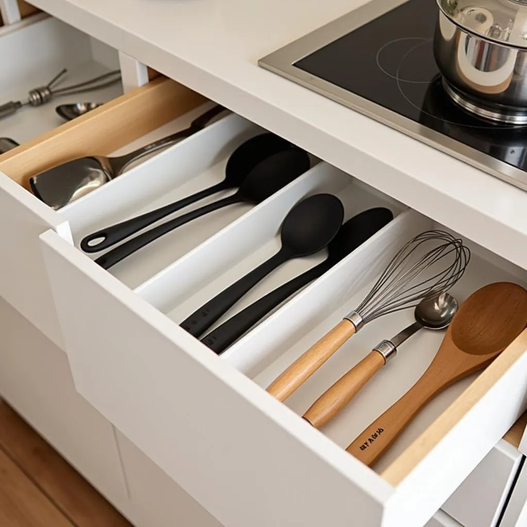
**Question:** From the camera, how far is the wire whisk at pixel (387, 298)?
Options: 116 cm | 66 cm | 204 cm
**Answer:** 116 cm

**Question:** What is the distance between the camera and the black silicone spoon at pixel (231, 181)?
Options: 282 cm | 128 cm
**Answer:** 128 cm

